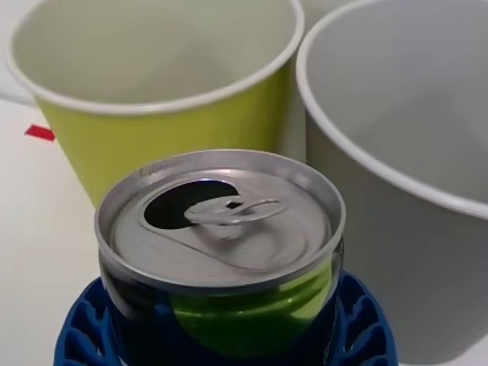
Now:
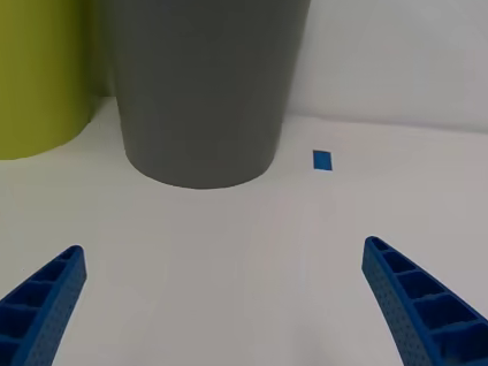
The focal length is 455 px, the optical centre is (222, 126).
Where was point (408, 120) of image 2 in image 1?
out of view
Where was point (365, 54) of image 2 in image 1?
out of view
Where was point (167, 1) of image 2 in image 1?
[415, 254]
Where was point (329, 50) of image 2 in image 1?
out of view
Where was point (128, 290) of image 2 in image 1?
out of view
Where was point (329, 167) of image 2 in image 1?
out of view
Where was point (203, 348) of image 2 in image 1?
out of view
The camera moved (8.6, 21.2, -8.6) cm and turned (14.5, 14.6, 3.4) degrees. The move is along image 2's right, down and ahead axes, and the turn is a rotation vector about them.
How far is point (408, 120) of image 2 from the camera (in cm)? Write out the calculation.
Same point in image 1: out of view, so can't triangulate
Estimated depth ≈ 55.8 cm
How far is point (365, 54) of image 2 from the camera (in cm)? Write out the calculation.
Same point in image 1: out of view, so can't triangulate
Estimated depth ≈ 52.6 cm
